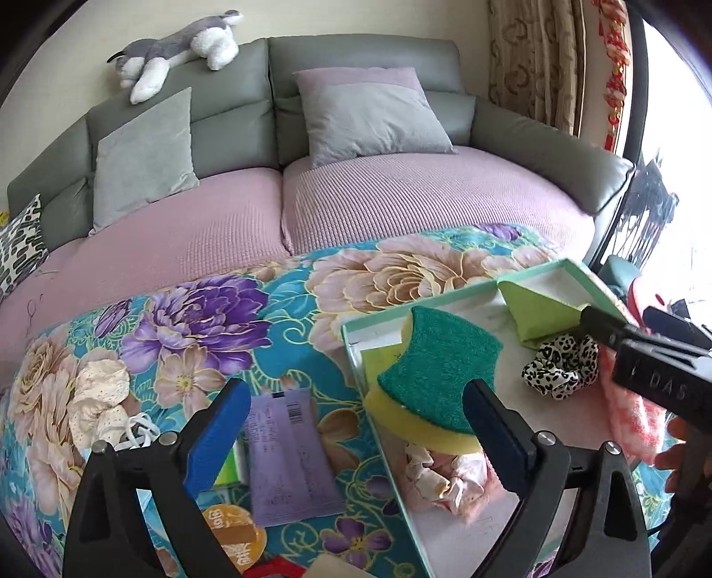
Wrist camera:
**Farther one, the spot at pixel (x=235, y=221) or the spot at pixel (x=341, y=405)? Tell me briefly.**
Looks like the spot at pixel (x=235, y=221).

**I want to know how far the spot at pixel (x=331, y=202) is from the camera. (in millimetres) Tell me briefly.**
Close to 463 millimetres.

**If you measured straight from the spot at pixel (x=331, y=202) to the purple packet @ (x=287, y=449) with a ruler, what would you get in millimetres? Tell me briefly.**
About 412 millimetres, straight-line.

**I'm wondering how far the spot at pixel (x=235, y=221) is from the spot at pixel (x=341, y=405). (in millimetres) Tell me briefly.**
386 millimetres or so.

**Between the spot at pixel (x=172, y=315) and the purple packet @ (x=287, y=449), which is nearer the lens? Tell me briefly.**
Looks like the purple packet @ (x=287, y=449).

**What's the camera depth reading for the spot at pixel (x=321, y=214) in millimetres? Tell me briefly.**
446 millimetres, roughly.

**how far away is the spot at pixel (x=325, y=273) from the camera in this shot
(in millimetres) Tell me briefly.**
Approximately 315 millimetres.

